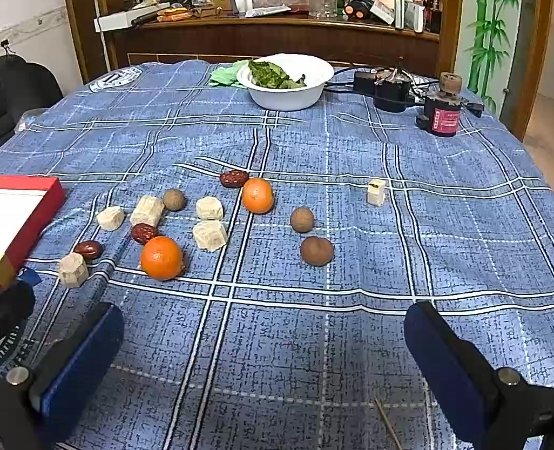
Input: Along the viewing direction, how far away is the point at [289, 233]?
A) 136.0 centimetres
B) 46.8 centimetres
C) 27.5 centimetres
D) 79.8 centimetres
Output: C
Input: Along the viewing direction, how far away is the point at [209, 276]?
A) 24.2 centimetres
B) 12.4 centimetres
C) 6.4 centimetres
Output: A
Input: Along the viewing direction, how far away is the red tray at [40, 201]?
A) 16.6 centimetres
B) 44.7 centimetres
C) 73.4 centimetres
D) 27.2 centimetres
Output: D
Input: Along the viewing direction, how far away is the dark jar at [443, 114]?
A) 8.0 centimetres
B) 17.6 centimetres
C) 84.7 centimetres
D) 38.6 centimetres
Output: D
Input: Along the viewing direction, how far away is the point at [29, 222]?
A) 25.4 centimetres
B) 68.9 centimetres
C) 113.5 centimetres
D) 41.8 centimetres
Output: A
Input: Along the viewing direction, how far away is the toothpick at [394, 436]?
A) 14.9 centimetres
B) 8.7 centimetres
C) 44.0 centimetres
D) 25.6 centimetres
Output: A
